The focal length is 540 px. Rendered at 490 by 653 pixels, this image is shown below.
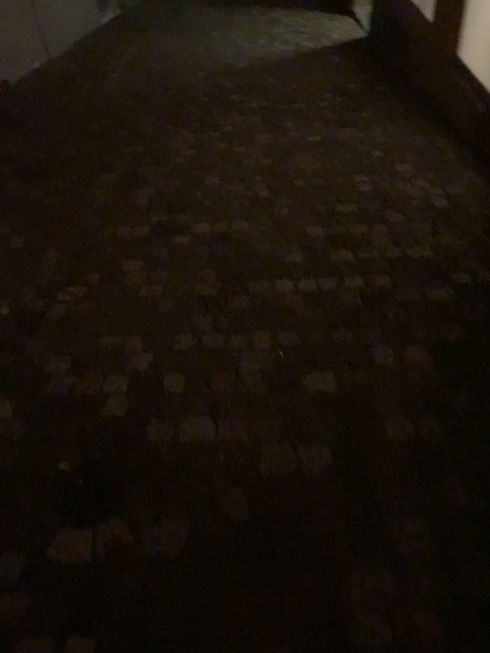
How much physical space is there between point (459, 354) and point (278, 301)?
2.13ft

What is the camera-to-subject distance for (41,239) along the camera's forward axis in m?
2.50

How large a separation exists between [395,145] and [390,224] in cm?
101

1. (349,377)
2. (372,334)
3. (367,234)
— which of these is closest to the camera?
(349,377)

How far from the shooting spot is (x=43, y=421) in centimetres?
160

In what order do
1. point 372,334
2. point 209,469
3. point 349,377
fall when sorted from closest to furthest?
point 209,469 < point 349,377 < point 372,334

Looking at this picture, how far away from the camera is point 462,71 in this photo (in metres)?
2.90

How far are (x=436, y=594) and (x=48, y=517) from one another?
0.93 meters

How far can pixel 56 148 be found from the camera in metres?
3.42

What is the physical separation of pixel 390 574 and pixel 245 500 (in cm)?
38

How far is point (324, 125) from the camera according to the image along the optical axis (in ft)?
11.5

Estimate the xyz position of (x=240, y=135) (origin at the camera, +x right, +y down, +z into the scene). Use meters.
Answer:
(-0.03, -1.18, 3.44)

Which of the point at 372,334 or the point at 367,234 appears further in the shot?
the point at 367,234

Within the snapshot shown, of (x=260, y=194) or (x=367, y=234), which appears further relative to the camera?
(x=260, y=194)

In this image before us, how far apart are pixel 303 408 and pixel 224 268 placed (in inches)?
32.3

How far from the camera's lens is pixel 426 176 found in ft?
9.13

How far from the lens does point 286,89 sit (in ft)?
14.1

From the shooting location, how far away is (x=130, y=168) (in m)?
3.12

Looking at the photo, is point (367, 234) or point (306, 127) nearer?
point (367, 234)

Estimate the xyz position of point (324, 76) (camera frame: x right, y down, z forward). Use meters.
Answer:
(0.69, -2.09, 4.63)

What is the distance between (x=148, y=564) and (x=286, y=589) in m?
0.32

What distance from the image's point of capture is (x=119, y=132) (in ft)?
11.9

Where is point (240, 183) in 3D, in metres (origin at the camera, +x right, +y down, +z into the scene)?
(-0.02, -0.72, 2.84)
